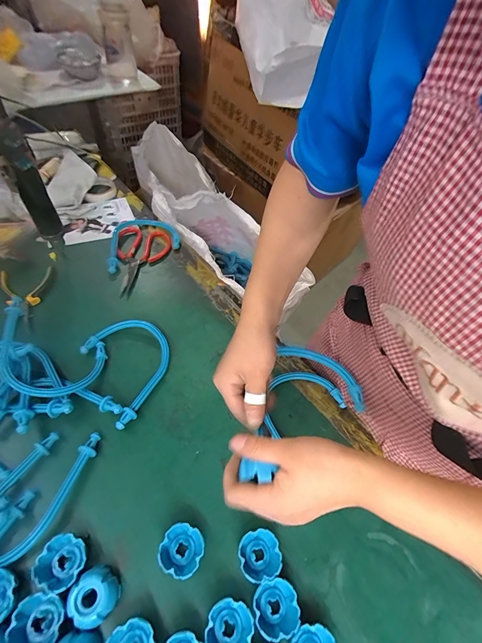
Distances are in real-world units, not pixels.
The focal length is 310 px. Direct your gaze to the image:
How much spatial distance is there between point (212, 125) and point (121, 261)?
1.158 metres

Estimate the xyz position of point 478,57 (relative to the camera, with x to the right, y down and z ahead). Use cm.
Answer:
(11.7, -13.1, 15.1)

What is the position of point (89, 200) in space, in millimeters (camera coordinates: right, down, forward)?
(-365, -291, 734)

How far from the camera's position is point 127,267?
24.51 inches

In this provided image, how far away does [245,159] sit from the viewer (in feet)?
4.367

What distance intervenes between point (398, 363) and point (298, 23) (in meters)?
1.408

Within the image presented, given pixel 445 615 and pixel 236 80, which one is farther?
pixel 236 80

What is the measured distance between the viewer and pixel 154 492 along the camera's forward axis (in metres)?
0.401

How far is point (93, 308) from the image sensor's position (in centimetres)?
55.0

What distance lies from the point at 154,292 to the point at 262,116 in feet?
3.035

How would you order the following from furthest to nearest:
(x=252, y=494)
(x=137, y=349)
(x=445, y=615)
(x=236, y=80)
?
(x=236, y=80)
(x=137, y=349)
(x=445, y=615)
(x=252, y=494)

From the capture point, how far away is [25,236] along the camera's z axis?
60.8 cm

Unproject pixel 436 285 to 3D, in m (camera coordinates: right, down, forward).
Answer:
(0.118, -0.022, 0.184)

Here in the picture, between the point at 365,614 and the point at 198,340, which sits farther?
the point at 198,340

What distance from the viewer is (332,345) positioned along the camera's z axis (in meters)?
0.473

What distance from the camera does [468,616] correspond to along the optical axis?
14.13 inches

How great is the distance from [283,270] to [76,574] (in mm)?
392

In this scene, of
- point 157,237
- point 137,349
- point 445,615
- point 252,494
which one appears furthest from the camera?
point 157,237

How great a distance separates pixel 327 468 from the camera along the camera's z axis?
0.805 ft

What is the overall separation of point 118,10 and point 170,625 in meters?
1.793

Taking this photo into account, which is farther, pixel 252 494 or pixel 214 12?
pixel 214 12

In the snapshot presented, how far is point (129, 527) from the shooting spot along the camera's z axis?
0.375 meters

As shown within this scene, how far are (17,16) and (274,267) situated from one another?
166.2 centimetres
